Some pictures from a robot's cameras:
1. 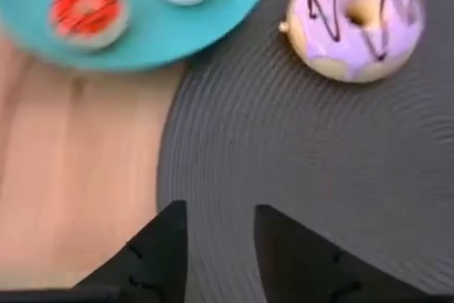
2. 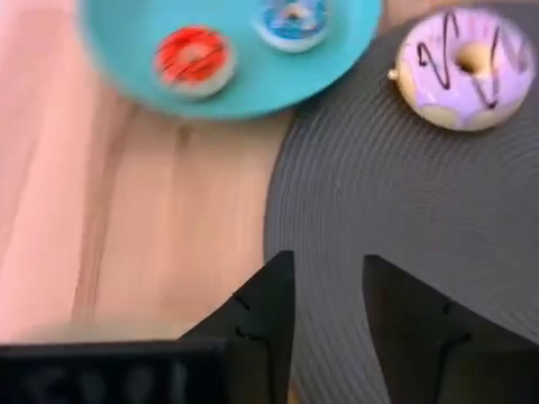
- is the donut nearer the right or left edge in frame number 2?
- right
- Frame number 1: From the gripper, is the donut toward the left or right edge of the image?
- right
